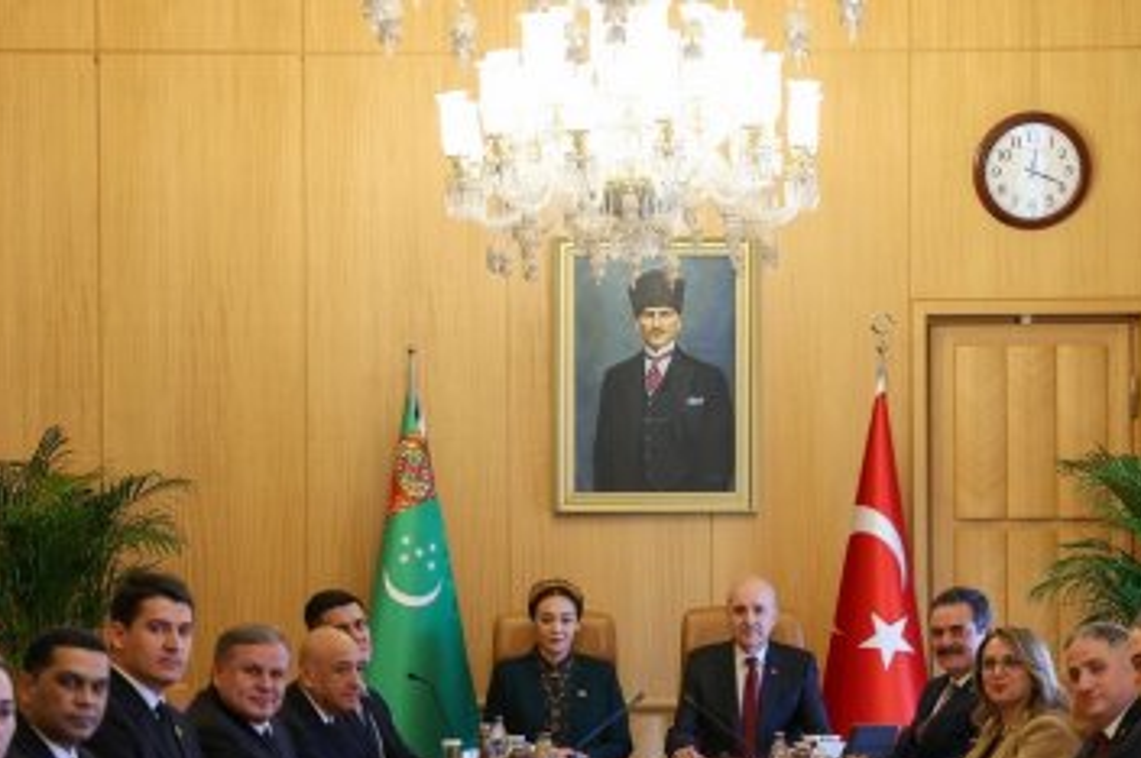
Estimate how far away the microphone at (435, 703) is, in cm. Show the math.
Edge pixels: (409, 672), (445, 740)
Physical span parallel to the image plane ≈ 30.8 cm
Apparent span = √((445 − 409)² + (740 − 672)²) = 77 px
Focal length ≈ 2230 px
Depth = focal length × physical span / apparent span = 2230 × 30.8 / 77 = 892.0 cm
